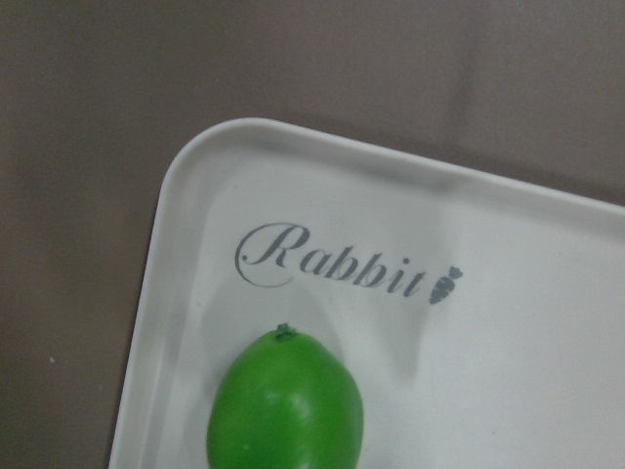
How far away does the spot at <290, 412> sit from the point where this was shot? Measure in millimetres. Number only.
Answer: 145
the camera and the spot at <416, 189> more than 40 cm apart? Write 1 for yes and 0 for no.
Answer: 0
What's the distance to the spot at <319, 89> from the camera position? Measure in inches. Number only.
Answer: 7
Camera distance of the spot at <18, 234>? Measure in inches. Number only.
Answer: 7
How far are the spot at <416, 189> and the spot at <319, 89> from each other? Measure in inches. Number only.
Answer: 2
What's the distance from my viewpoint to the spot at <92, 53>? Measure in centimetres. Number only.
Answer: 17
